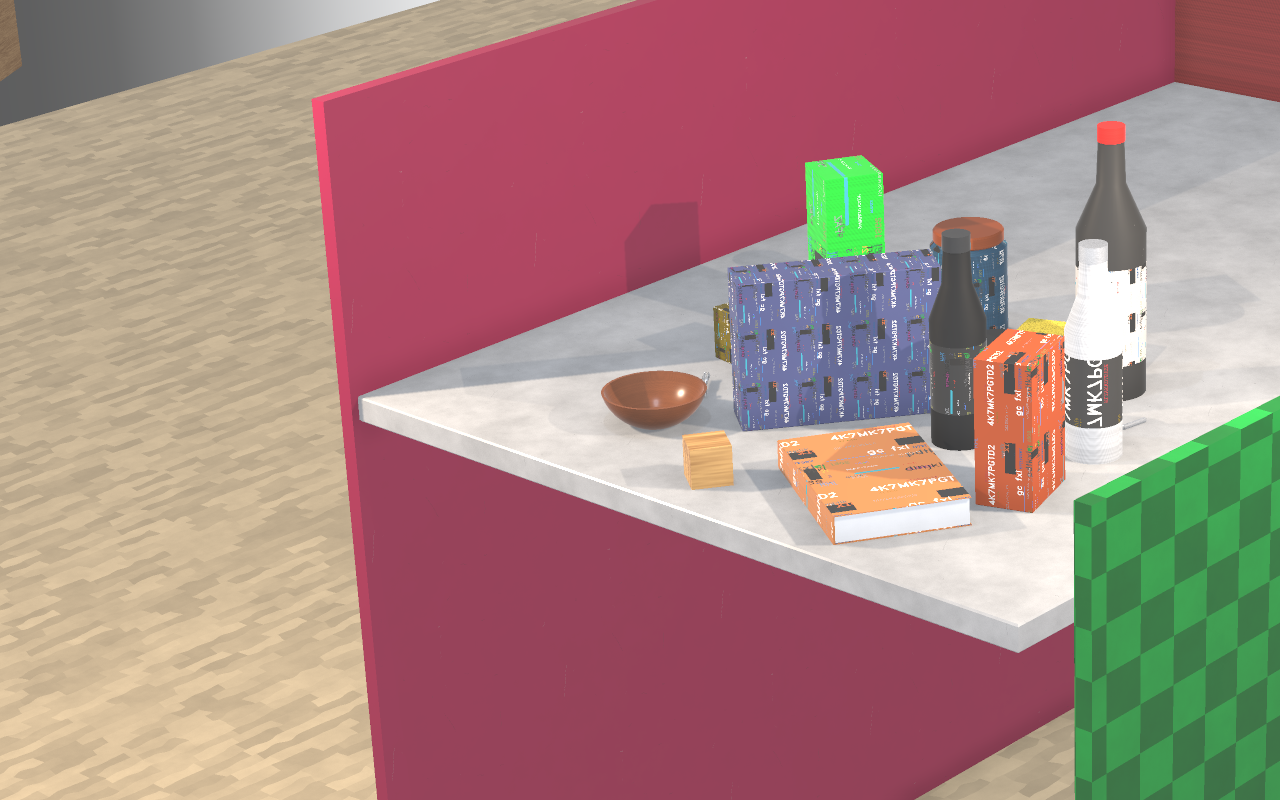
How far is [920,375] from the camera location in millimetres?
3463

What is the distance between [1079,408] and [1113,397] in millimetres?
36

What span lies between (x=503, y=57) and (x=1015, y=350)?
77.9 cm

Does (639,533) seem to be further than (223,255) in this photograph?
No

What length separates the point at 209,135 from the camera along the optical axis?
7.826m

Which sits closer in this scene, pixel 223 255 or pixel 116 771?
pixel 116 771

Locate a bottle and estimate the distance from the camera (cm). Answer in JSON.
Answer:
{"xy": [955, 345], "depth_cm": 333.7}

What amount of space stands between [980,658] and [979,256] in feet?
3.657

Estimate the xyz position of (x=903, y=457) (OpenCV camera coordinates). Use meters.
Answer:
(0.270, 0.059, 3.291)

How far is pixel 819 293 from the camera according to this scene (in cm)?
341.4

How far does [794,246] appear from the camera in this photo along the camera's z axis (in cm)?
402.2

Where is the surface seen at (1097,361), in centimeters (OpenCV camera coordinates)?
(46.7, -3.9, 328.4)

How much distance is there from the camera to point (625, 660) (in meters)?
4.045

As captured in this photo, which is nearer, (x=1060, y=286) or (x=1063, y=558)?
(x=1063, y=558)

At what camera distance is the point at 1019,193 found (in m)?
4.171

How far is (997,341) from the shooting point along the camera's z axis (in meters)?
3.228

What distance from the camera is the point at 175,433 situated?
601.0 cm

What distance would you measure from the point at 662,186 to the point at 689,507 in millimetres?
720
